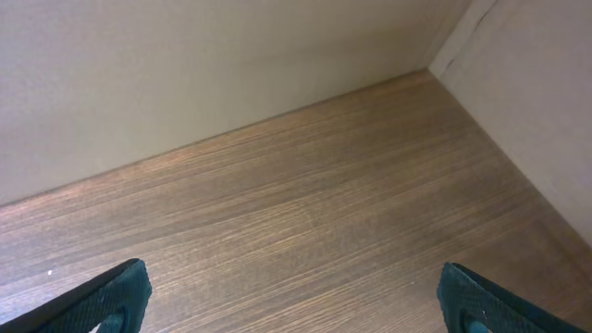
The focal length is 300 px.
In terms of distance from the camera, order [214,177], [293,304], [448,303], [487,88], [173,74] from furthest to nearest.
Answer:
[487,88]
[214,177]
[293,304]
[173,74]
[448,303]

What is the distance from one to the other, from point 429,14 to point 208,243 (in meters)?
0.416

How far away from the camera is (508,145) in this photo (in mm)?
443

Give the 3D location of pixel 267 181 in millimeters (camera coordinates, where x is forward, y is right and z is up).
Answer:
(406, -34, -22)

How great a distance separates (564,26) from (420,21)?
155 mm

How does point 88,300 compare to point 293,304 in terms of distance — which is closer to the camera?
point 88,300

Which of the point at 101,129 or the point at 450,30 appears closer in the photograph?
the point at 101,129

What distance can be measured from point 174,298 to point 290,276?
0.131 m

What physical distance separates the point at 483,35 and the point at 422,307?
37.1 cm

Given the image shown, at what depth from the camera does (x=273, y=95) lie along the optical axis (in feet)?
1.350

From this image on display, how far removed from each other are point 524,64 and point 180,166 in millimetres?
469

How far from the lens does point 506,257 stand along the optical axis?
14.79 inches

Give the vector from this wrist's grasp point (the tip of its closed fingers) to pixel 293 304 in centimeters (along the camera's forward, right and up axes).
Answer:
(23.9, 0.1, -12.1)

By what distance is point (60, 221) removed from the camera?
36.1 centimetres

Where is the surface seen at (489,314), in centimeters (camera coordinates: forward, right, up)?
(7.1, 4.7, -3.6)

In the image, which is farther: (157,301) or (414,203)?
(414,203)

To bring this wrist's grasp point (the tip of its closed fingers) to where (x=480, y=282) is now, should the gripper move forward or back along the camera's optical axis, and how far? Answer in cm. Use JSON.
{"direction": "back", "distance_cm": 1.9}

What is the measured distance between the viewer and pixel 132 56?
276 mm

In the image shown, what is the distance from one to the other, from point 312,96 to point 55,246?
380mm

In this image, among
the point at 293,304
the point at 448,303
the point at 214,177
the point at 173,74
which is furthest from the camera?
the point at 214,177

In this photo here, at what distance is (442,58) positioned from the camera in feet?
1.612

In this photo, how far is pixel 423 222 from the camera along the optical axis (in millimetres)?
392

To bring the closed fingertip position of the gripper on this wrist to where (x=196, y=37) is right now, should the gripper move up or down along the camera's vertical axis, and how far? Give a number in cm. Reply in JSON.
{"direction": "up", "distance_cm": 15.8}

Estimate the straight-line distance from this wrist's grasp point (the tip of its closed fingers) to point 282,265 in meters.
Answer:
0.273

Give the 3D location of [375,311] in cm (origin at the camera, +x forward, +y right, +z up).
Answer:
(33.6, 9.2, -16.4)

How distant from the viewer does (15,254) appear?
339mm

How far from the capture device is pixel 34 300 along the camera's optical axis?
31.9cm
